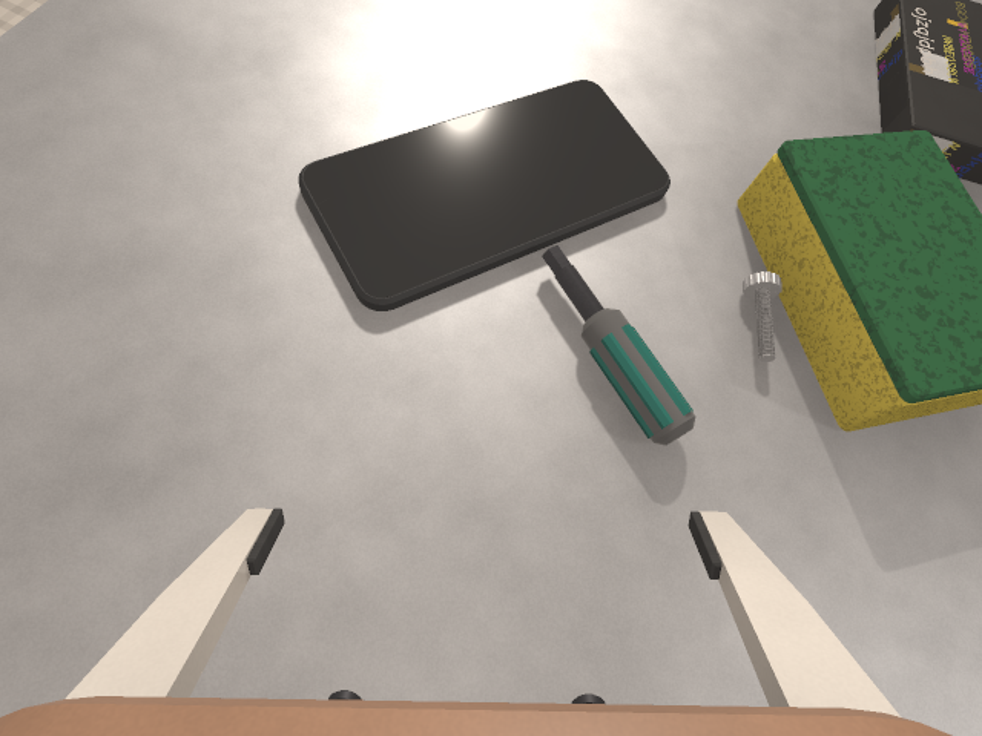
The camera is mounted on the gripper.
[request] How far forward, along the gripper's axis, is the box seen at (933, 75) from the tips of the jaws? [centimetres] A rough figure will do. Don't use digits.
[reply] Twenty-two centimetres.
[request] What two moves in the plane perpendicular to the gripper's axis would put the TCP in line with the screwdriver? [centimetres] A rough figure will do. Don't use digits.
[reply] Right: five centimetres and up: one centimetre.
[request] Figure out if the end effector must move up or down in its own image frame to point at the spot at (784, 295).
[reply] Up.
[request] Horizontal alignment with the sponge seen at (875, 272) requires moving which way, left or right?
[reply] Right.
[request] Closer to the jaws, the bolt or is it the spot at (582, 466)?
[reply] The spot at (582, 466).
